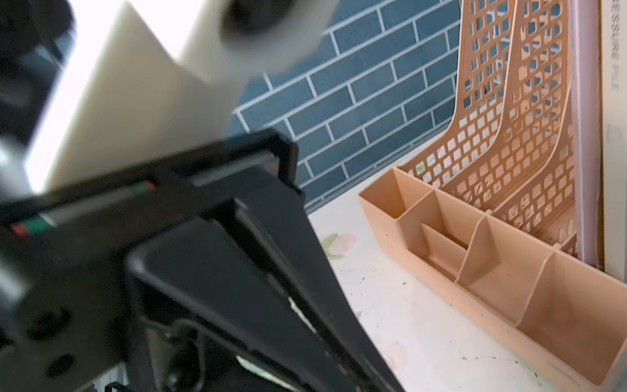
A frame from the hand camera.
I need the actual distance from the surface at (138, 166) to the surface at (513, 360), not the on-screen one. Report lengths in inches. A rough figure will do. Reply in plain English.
The segment joining the surface at (138, 166) and the surface at (513, 360) has a length of 14 inches.
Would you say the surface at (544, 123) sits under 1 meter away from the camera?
Yes
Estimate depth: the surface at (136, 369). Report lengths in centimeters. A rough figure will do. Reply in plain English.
Along the camera's viewing axis, the surface at (136, 369) is 12 centimeters out.
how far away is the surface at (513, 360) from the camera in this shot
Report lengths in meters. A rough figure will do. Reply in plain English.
Along the camera's viewing axis, the surface at (513, 360) is 0.33 meters out.
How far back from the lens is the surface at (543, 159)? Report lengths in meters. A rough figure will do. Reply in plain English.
Looking through the camera, the surface at (543, 159) is about 0.49 meters away.
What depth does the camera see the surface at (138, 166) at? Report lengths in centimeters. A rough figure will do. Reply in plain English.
The range from the camera to the surface at (138, 166) is 12 centimeters.
